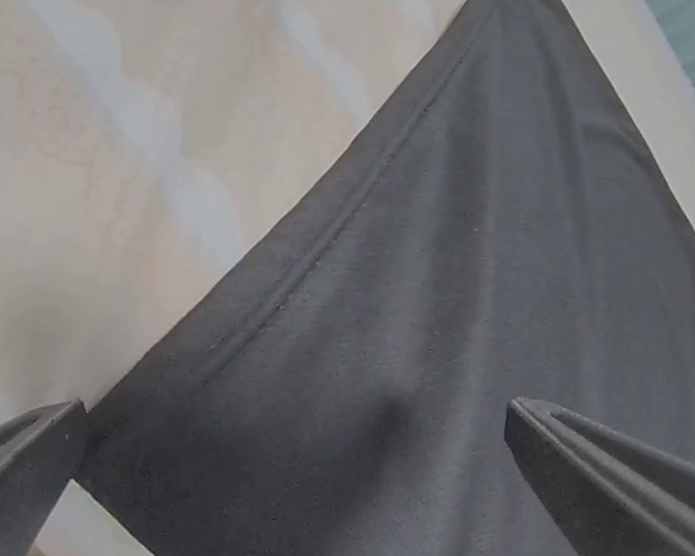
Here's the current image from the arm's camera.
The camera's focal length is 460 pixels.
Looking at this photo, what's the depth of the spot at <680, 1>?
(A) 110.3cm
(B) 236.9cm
A
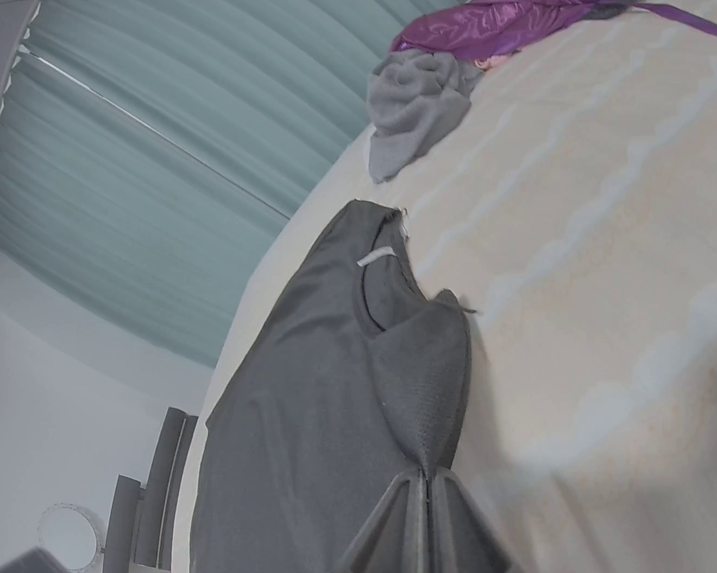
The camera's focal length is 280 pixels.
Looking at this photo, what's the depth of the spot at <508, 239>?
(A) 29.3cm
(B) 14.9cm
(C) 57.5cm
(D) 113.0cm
B
